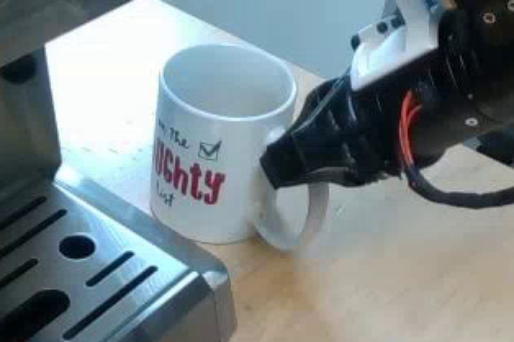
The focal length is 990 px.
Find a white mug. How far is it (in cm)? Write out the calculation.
Location: (226, 95)
Edge pixels: (235, 242), (251, 49)
Size in pixels = √((251 − 235)² + (242 − 49)²) = 194 px
Real size ≈ 11.7 cm
Depth = focal length × real size / size in pixels = 990 × 11.7 / 194 = 59.7 cm
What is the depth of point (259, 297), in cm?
57.3
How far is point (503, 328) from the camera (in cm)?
57.3
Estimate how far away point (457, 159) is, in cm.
69.3
